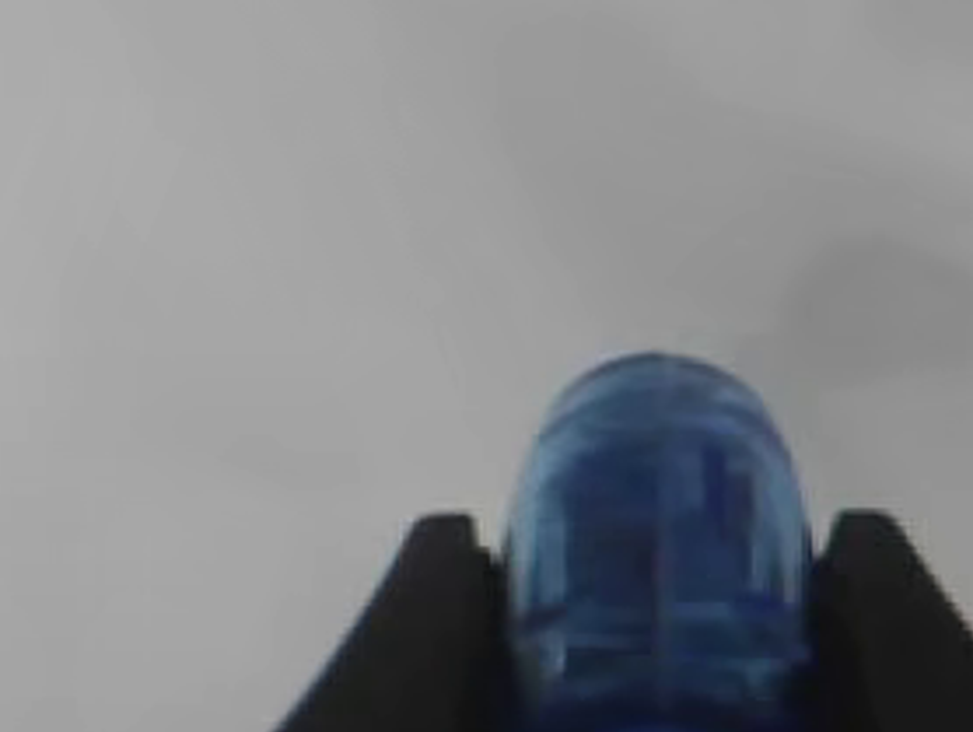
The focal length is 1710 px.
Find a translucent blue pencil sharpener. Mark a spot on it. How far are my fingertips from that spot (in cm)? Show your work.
Where the fingertips would meet: pixel (641, 560), depth ≈ 12.1 cm
Translucent blue pencil sharpener: pixel (652, 621), depth ≈ 9.4 cm
Ahead = object depth - fingertip depth = 9.4 - 12.1 = -2.7 cm
Right of the fingertips ≈ 0.1 cm
Down from the fingertips ≈ -0.2 cm
Distance = √(ahead² + right² + down²) = √((-2.7)² + 0.1² + (-0.2)²) = 2.7 cm
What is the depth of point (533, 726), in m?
0.09
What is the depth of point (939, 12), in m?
0.15
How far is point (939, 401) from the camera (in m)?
0.17
